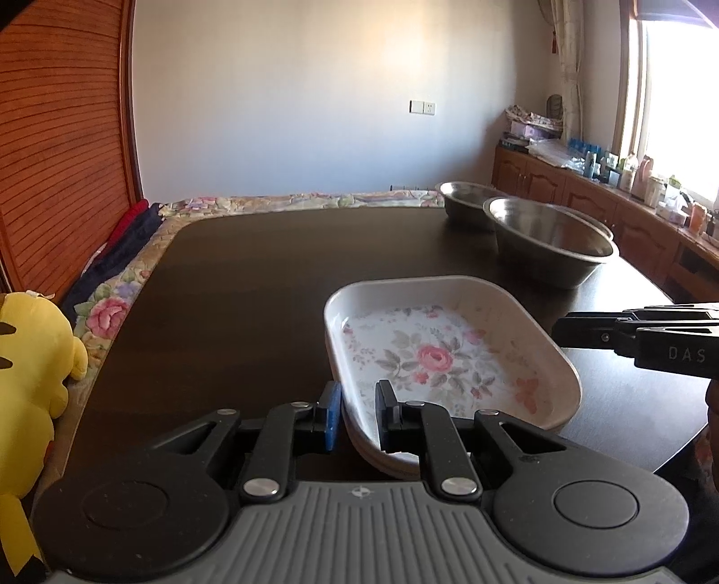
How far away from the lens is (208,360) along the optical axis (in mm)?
225

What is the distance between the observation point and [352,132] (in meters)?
1.907

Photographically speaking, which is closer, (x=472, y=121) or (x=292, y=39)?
(x=292, y=39)

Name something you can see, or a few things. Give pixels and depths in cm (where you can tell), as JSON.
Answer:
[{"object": "yellow plush toy", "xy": [27, 373]}, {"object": "table", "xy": [252, 287], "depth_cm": 30.4}]

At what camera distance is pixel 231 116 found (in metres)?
1.700

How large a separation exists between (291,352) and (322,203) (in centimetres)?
119.2

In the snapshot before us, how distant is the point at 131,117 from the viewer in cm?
84.3

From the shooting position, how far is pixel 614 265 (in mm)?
408

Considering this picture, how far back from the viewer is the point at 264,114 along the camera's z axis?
1.739 m

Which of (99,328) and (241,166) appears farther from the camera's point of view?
(241,166)

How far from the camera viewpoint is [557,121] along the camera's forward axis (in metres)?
1.691

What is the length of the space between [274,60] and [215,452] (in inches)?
86.40

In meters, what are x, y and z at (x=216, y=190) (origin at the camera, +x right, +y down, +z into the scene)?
(-0.959, -0.804, 1.956)

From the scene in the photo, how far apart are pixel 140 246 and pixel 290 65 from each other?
1.489 metres

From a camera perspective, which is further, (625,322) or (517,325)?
(517,325)

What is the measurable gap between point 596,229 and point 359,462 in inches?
16.18

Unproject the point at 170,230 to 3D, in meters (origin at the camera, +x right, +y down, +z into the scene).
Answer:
(-0.657, -0.281, 0.985)

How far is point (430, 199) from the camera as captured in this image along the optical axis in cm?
141.0
